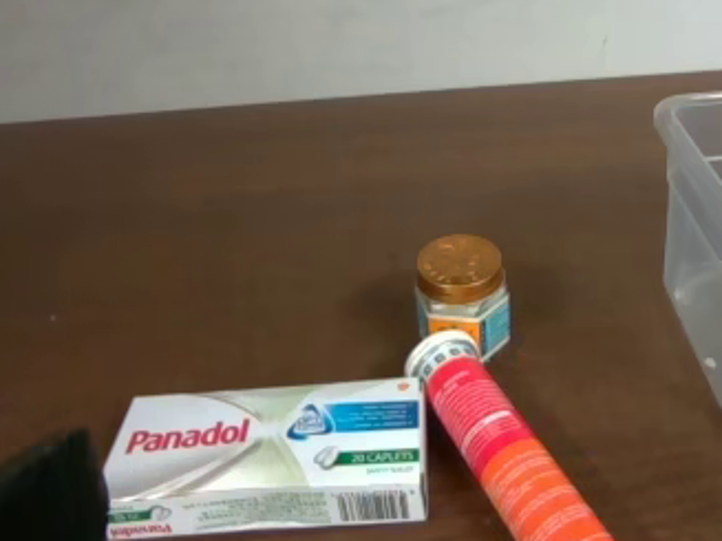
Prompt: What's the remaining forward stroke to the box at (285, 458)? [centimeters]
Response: 12.7 cm

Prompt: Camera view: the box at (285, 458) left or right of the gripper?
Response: Left

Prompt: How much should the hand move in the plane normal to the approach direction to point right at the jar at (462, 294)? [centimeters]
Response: Right 0.4 cm, then down 10.0 cm

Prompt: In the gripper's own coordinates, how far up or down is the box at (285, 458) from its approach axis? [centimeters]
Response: Down 12.7 cm

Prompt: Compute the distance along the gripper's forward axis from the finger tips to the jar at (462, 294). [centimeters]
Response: 19.7 cm

